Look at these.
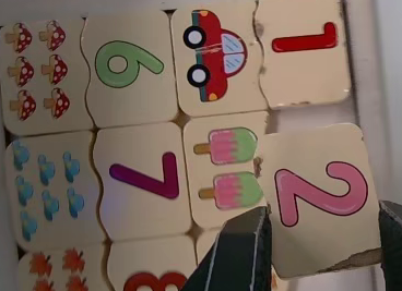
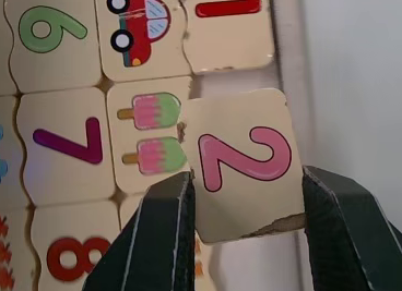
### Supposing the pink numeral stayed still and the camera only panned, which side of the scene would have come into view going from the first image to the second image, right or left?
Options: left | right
right

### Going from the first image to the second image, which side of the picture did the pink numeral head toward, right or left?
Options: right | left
left

